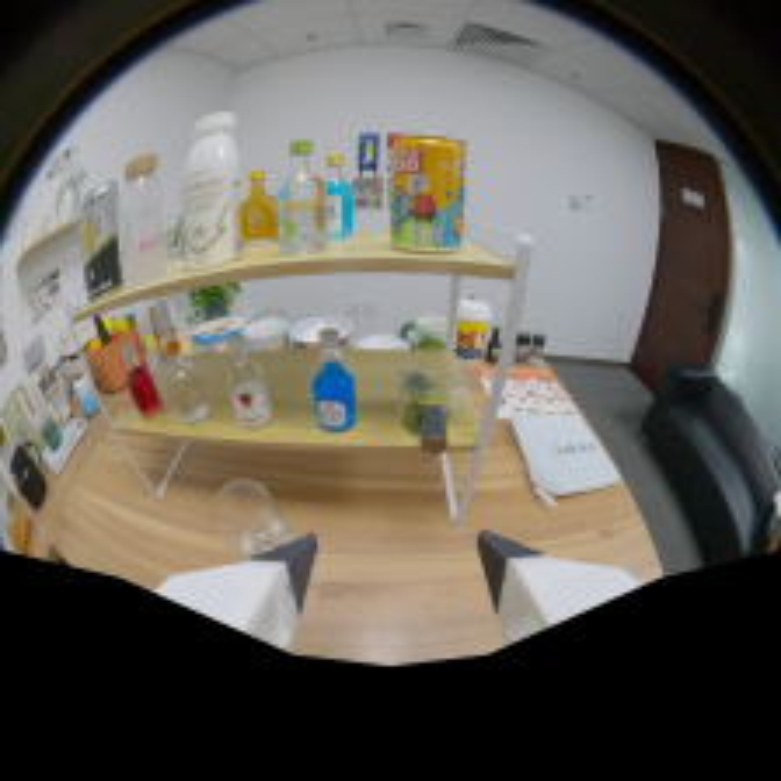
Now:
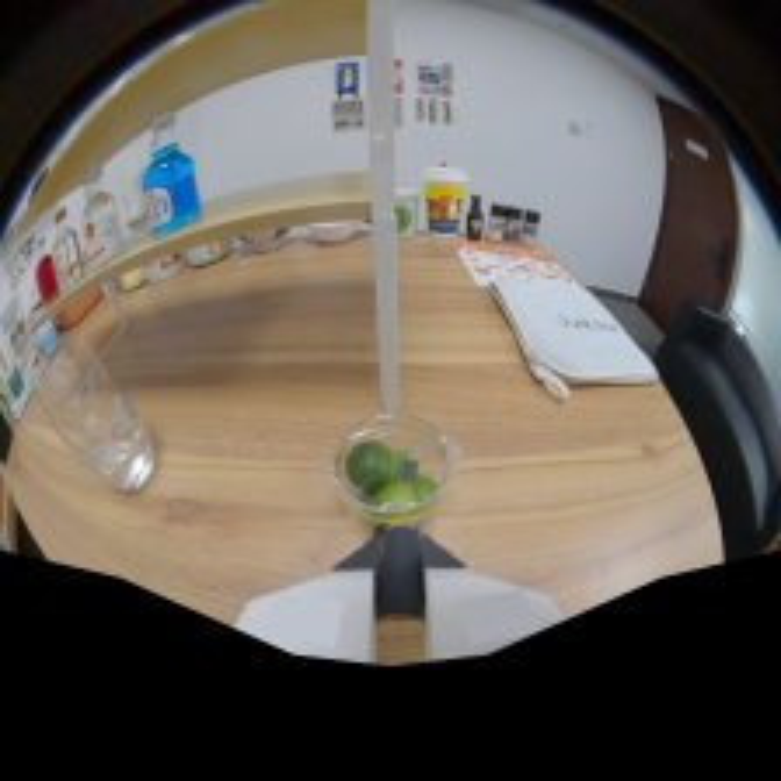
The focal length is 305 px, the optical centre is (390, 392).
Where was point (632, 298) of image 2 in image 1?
[624, 363]
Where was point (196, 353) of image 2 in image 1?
[302, 473]
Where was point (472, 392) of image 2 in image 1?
[499, 508]
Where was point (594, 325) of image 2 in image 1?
[578, 448]
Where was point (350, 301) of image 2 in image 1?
hidden
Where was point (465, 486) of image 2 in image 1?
hidden
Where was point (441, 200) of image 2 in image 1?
[469, 334]
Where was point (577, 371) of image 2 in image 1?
[561, 490]
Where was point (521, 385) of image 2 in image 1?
[527, 500]
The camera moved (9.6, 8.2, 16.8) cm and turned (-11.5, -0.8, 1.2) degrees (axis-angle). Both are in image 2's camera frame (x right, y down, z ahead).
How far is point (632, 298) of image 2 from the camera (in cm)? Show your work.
Same point in image 1: (624, 363)
Lens distortion: too large to triangulate
Estimated depth ≈ 200.6 cm
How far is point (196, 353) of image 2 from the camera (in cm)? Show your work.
Same point in image 1: (302, 473)
Lens distortion: too large to triangulate
Estimated depth ≈ 30.2 cm
